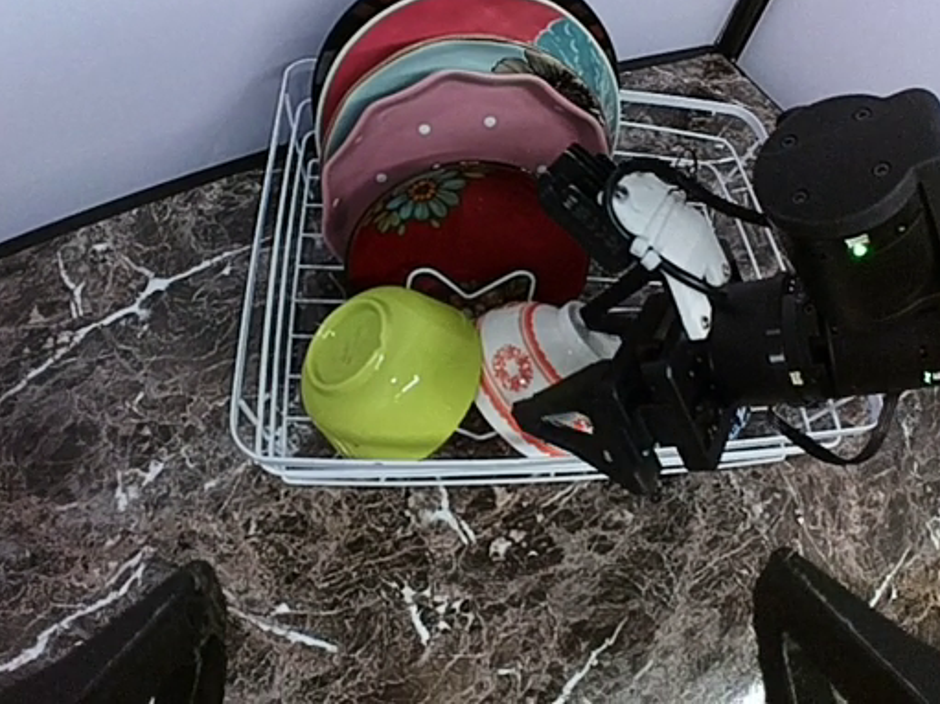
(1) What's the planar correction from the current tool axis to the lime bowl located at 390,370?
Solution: left by 4.8 cm, down by 9.2 cm
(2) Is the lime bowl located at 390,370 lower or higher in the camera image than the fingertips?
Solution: higher
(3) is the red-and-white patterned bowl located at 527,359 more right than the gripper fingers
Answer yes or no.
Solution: yes
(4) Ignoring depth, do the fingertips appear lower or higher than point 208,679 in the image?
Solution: higher
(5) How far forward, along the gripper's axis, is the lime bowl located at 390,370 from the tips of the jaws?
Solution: 20.7 cm
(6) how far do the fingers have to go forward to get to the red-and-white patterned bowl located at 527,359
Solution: 22.9 cm
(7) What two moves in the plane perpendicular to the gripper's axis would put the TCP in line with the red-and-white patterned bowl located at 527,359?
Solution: right by 2.3 cm, down by 9.8 cm
